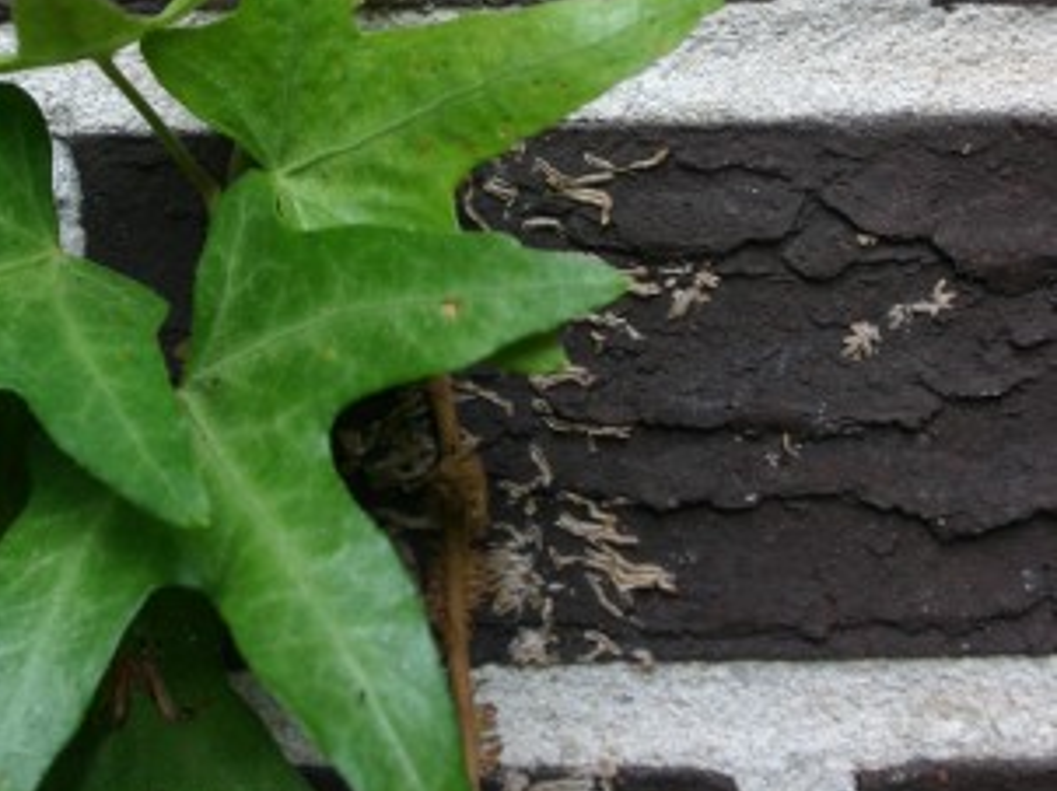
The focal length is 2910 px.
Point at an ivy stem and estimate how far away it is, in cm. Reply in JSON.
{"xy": [162, 131], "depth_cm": 30.0}
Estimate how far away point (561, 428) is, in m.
0.320
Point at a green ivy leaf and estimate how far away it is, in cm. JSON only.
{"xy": [306, 512], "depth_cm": 27.4}
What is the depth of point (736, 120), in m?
0.315
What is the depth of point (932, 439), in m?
0.320
